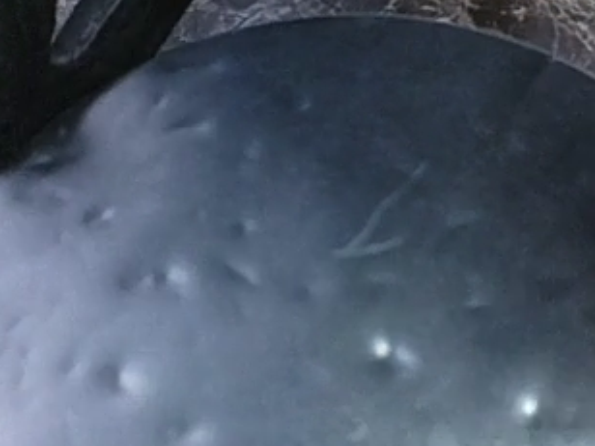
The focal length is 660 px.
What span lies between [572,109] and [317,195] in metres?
0.029

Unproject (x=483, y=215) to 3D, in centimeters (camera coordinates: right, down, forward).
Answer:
(1.7, -0.1, 5.8)

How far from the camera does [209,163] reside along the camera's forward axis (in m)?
0.066

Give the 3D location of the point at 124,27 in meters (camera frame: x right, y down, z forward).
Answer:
(-0.022, -0.024, 0.079)

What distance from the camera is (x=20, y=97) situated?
70 millimetres

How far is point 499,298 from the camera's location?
0.053 metres

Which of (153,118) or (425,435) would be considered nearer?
(425,435)

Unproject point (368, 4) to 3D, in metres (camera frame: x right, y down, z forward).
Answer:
(0.022, -0.069, 0.202)

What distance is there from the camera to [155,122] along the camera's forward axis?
71 mm

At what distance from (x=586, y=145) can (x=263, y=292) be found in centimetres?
3.5

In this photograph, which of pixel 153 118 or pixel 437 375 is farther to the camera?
pixel 153 118

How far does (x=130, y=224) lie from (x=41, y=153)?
16mm

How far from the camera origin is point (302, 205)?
6.1 centimetres

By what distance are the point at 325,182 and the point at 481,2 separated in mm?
161

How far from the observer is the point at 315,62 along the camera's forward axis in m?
0.073

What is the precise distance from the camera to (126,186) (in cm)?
6.5

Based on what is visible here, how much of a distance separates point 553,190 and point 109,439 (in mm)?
45

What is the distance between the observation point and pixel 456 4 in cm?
19.9

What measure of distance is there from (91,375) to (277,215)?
22 mm

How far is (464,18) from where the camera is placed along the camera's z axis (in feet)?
0.636
